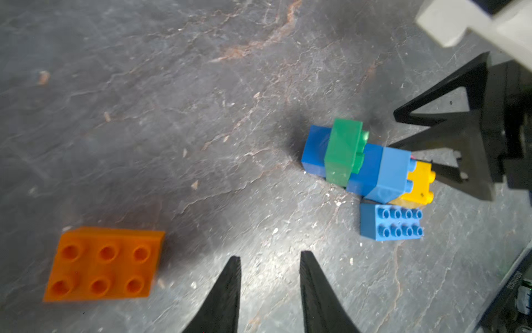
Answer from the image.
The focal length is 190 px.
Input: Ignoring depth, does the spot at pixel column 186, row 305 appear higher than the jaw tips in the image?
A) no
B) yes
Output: A
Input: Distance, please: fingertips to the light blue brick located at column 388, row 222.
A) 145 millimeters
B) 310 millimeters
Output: A
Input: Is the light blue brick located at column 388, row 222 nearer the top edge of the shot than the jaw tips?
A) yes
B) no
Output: A
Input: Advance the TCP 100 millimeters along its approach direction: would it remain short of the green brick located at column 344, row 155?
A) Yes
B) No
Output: B
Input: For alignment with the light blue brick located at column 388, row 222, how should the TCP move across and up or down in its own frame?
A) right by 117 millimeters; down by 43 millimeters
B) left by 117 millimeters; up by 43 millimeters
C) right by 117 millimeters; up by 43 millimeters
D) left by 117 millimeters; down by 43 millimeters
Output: A
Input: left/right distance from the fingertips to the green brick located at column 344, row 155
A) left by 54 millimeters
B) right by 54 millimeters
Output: B
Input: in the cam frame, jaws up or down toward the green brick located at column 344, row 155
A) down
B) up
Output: B
